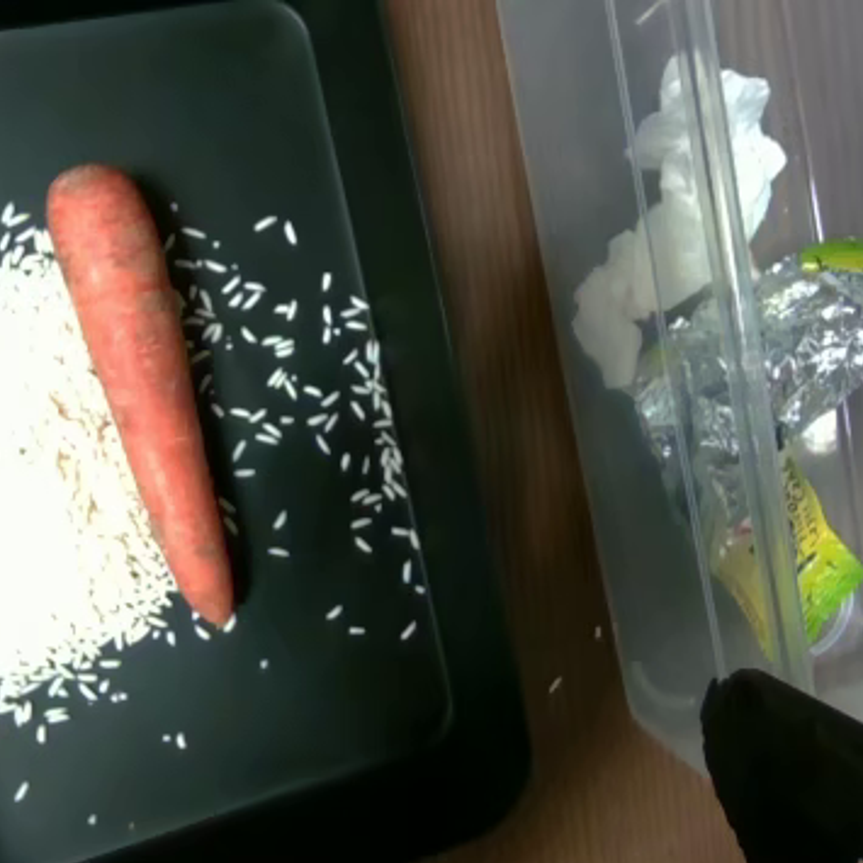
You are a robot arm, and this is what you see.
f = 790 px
- Sweeping your eyes across from the left edge, would the carrot be seen after or before the midpoint?
= before
- If someone looks at this photo as it is, which side, left or right, should they search for the carrot?
= left
